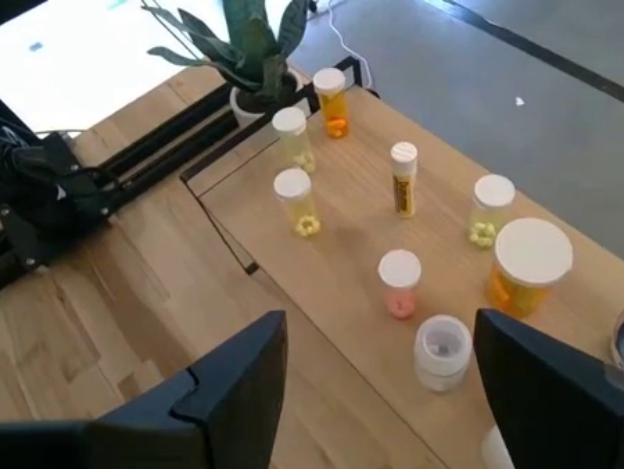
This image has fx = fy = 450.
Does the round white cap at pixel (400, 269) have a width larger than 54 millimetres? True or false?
False
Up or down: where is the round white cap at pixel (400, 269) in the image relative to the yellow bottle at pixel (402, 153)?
Down
